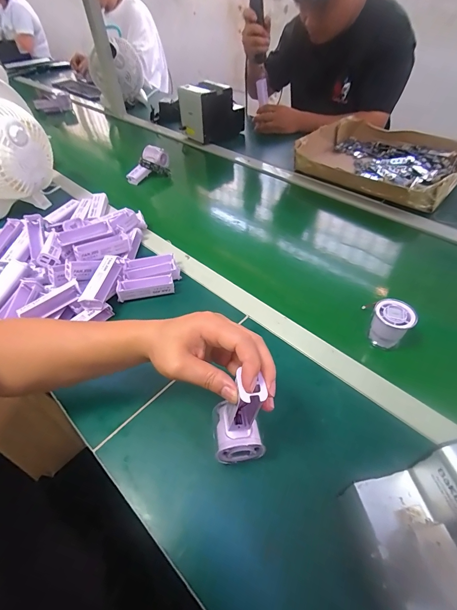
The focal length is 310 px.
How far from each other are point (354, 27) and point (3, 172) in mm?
1094

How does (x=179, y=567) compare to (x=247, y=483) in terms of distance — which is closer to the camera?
(x=179, y=567)

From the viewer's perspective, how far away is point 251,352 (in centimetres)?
27.9

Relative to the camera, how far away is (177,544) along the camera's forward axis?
0.330 meters

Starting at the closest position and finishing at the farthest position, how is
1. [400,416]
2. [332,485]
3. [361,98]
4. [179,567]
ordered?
[179,567] → [332,485] → [400,416] → [361,98]

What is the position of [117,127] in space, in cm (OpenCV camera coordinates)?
(-49.8, -79.9, 139.2)

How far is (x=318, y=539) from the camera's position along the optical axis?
1.096ft

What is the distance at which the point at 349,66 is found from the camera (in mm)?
1046

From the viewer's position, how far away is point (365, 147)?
942mm

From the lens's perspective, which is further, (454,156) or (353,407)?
(454,156)

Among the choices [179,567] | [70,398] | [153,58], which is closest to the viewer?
[179,567]

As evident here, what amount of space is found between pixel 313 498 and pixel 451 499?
15.3 centimetres

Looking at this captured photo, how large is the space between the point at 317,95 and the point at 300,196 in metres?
0.569

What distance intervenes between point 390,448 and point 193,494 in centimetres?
24.3

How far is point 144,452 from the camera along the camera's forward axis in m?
0.396

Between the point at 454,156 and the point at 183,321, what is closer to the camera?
the point at 183,321

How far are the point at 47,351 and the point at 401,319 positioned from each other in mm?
473

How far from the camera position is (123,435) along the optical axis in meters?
0.407

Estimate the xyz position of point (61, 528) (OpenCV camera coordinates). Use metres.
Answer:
(-0.178, 0.237, 0.329)

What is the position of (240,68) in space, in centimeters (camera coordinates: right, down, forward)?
(9.1, -178.3, 233.1)

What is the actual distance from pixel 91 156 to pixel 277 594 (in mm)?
2387

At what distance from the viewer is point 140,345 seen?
13.08 inches

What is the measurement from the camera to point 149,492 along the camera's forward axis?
0.366 meters
